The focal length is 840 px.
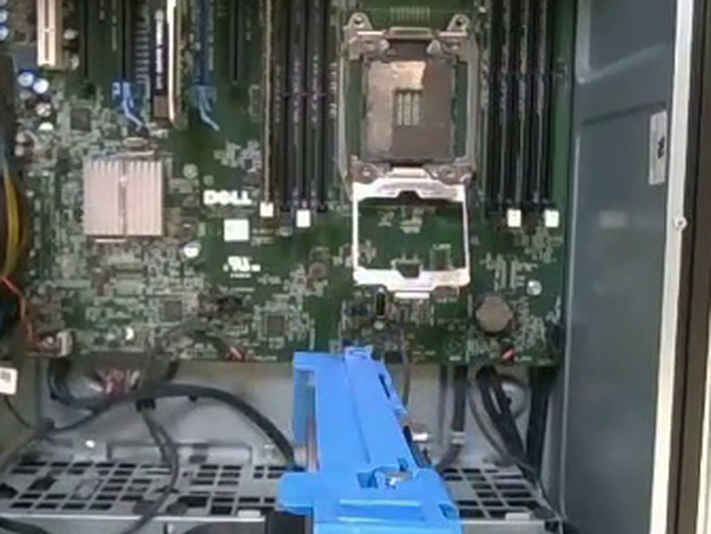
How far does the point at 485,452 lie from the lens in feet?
1.69

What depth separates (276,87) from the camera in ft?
1.54

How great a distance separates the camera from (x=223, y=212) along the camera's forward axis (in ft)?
1.56

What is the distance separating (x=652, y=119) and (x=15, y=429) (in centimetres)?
36.5

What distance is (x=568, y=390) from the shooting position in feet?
1.61

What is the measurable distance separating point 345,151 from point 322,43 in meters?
0.06

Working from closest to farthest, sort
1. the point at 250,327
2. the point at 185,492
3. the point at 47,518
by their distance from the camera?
the point at 47,518 → the point at 185,492 → the point at 250,327

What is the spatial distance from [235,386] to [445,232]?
0.15 meters

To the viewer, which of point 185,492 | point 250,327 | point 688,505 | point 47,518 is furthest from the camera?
point 250,327

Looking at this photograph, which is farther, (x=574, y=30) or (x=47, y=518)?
(x=574, y=30)

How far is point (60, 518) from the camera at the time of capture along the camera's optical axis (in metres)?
0.40

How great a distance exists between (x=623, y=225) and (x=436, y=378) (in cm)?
15.4

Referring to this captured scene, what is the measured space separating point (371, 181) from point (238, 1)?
0.406 ft

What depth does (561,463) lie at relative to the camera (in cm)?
50.0

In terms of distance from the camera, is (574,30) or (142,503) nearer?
(142,503)

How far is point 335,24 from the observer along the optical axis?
1.546 feet

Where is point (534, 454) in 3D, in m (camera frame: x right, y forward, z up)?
(0.108, 0.516, -0.114)

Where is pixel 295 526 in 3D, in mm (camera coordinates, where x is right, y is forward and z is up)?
(-10, 139, -44)

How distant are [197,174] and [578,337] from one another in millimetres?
232

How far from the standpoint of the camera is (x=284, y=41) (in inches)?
18.42

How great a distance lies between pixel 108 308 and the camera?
0.48m

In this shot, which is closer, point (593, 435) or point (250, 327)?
point (593, 435)

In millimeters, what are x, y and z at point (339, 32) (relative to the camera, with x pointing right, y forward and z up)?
(-9, 472, 130)
